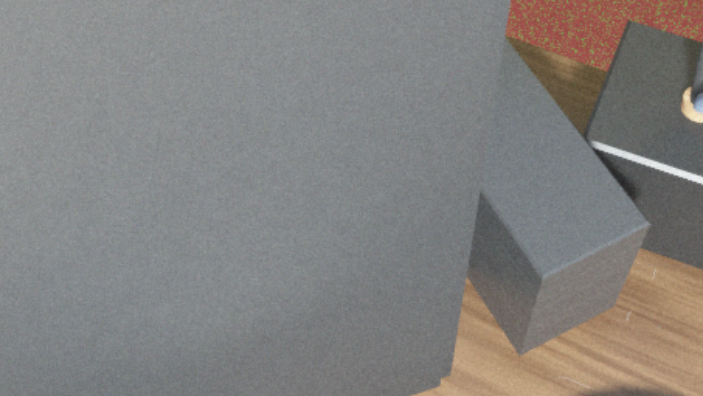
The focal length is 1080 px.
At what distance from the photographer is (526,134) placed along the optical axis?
470 mm

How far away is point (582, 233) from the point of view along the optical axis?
0.444 metres

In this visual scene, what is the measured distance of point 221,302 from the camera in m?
0.356

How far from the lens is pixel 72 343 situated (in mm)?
346

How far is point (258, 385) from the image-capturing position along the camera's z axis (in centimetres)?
42.5

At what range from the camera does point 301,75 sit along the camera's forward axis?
271 mm

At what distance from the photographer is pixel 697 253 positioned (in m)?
0.514

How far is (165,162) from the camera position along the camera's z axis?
28.2cm

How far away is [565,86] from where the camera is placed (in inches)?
23.02

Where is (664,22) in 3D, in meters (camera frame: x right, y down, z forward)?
(0.235, -0.131, 0.812)
